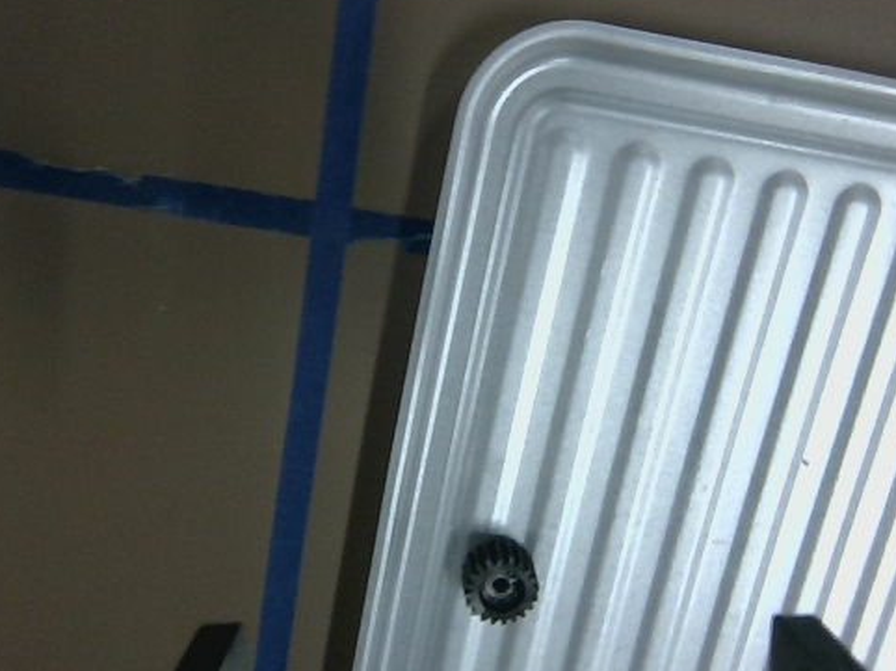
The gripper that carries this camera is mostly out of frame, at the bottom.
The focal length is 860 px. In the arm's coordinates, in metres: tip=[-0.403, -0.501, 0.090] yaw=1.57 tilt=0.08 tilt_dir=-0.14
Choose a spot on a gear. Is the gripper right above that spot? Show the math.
Gear: pixel (499, 569)
Where the gripper would land: (485, 478)
Offset right in the image ~ 0.003 m
Offset up in the image ~ -0.023 m
Image right, in the arm's axes = (cos(yaw), sin(yaw)) = (cos(1.57), sin(1.57)) = (0.001, 1.000)
Image up, in the arm's axes = (-sin(yaw), cos(yaw)) = (-1.000, 0.001)
Move = offset right * image right + offset up * image up = 0.003 * (0.001, 1.000) + (-0.023) * (-1.000, 0.001) = (0.023, 0.003) m
New position = tip + move = (-0.403, -0.501) + (0.023, 0.003) = (-0.380, -0.498) m
Distance to move = sqrt(0.023**2 + 0.003**2) = 0.023 m
Lined up (within 0.02 m)? 0.023 >= 0.02, so no
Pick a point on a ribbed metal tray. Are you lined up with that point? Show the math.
Ribbed metal tray: pixel (718, 357)
Where the gripper would land: (485, 478)
Offset right in the image ~ 0.065 m
Offset up in the image ~ 0.035 m
Image right, in the arm's axes = (cos(yaw), sin(yaw)) = (cos(1.57), sin(1.57)) = (0.001, 1.000)
Image up, in the arm's axes = (-sin(yaw), cos(yaw)) = (-1.000, 0.001)
Move = offset right * image right + offset up * image up = 0.065 * (0.001, 1.000) + 0.035 * (-1.000, 0.001) = (-0.035, 0.065) m
New position = tip + move = (-0.403, -0.501) + (-0.035, 0.065) = (-0.438, -0.436) m
Distance to move = sqrt((-0.035)**2 + 0.065**2) = 0.074 m
Lined up (within 0.02 m)? 0.074 >= 0.02, so no
